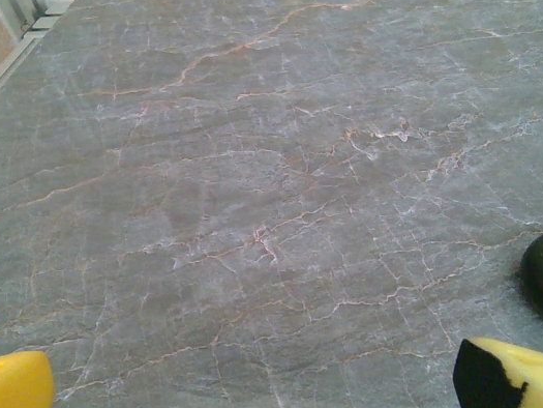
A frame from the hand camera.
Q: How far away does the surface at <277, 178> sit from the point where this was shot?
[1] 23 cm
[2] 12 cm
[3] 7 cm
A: 1
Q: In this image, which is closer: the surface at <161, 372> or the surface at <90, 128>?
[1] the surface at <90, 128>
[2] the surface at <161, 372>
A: 2
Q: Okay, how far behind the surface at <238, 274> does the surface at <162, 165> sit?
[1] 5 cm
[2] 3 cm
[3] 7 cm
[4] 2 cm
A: 1
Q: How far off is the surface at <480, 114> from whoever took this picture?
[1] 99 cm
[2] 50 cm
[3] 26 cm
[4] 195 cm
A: 3
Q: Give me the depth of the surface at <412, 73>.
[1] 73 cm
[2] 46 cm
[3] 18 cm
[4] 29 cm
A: 4
